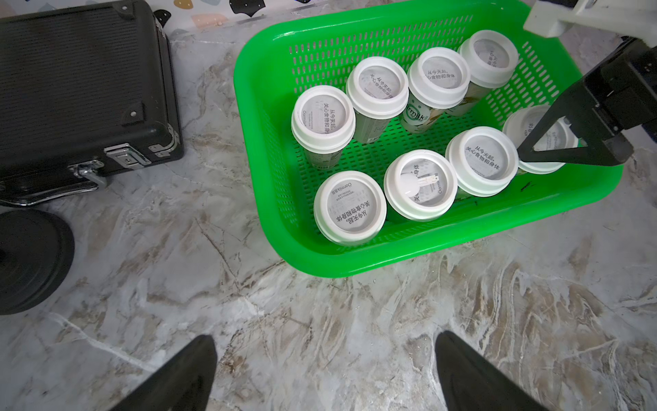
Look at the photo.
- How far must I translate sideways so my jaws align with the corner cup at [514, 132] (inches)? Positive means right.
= 8.1
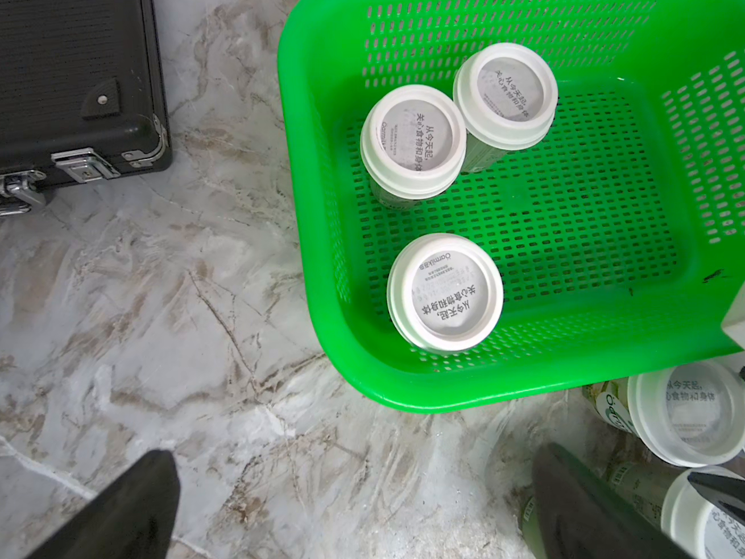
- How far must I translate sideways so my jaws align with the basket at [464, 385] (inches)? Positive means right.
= 2.3
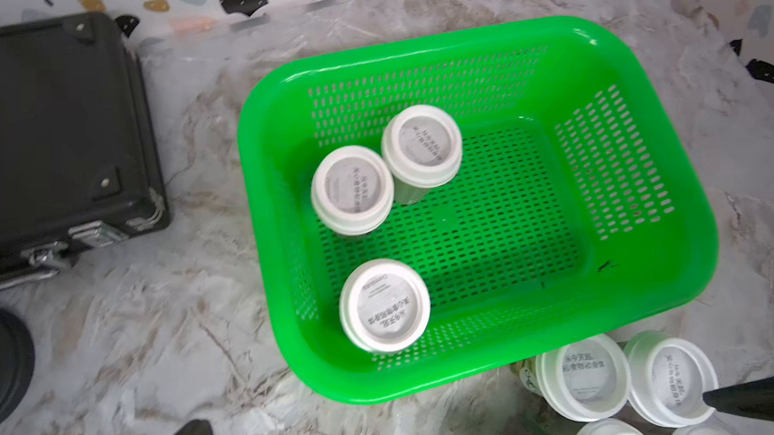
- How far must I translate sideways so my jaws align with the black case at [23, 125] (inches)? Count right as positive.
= -11.5
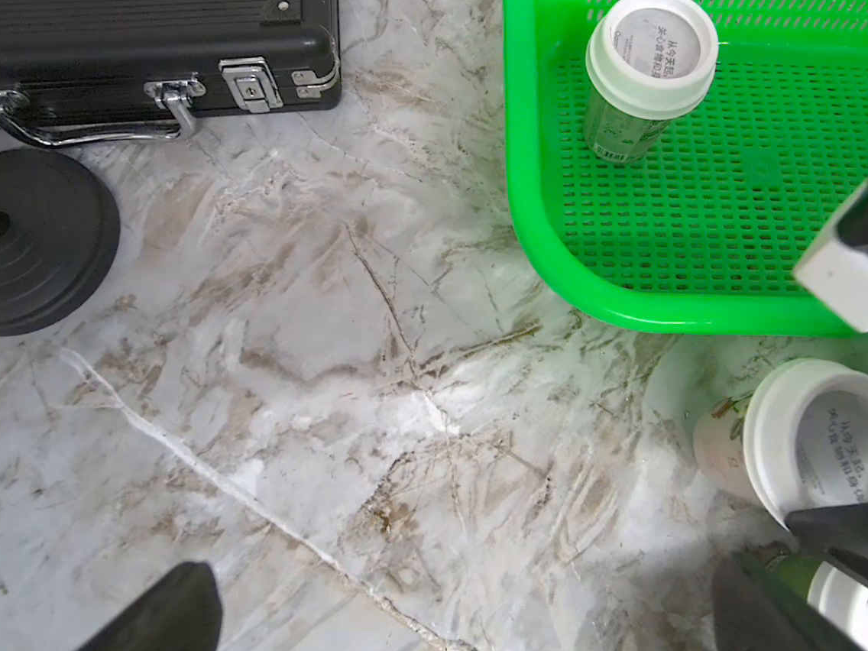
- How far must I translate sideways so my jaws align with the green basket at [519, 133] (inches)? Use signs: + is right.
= 1.1
